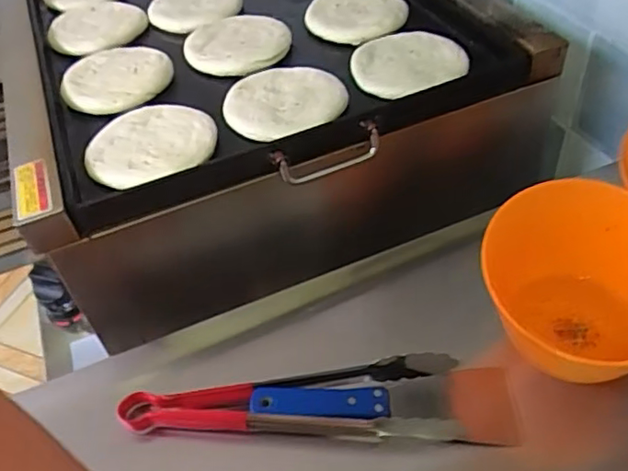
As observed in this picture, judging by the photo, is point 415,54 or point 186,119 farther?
point 415,54

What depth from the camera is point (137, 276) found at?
0.61 metres

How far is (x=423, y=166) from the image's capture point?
665mm

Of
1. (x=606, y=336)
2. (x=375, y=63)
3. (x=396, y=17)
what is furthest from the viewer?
(x=396, y=17)

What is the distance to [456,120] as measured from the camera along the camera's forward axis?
0.65m

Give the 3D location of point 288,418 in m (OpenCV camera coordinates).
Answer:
(-0.021, 0.150, 0.496)

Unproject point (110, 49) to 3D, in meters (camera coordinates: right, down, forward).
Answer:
(-0.249, -0.228, 0.740)

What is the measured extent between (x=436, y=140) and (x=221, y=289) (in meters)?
0.28

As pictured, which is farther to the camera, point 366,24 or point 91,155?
point 366,24

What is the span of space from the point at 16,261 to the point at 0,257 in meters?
0.02

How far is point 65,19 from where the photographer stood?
2.690 ft

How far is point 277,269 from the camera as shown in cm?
65.1

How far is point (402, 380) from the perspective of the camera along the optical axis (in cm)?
53.8

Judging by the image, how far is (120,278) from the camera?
1.988 feet

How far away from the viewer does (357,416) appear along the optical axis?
19.54 inches

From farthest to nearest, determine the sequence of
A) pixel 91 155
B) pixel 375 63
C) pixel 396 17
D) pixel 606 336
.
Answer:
pixel 396 17 > pixel 375 63 > pixel 91 155 > pixel 606 336

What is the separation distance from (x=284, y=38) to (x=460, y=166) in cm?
26.5

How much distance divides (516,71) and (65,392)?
0.57 m

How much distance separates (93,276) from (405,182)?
1.113 ft

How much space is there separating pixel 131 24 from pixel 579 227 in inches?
24.60

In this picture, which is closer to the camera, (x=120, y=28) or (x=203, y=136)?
(x=203, y=136)

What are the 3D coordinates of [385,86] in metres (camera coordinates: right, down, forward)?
(0.078, -0.162, 0.654)

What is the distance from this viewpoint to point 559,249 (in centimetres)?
54.0
